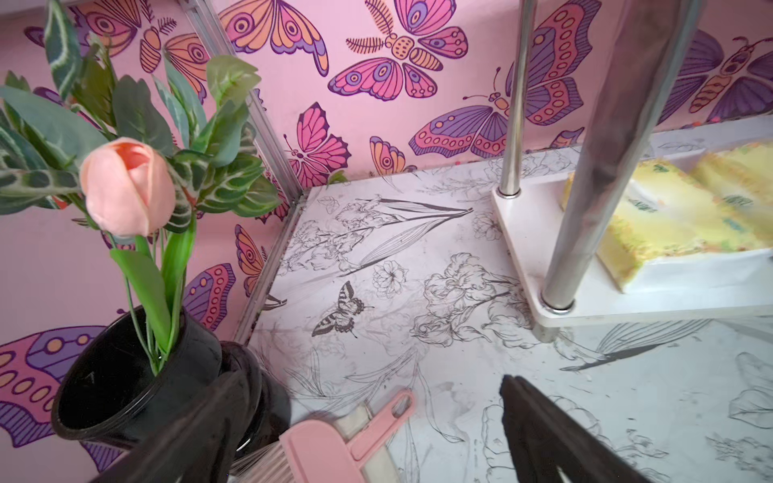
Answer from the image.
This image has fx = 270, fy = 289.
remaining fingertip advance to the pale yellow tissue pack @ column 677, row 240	0.128 m.
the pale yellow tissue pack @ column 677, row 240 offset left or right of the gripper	Right: 0.242 m.
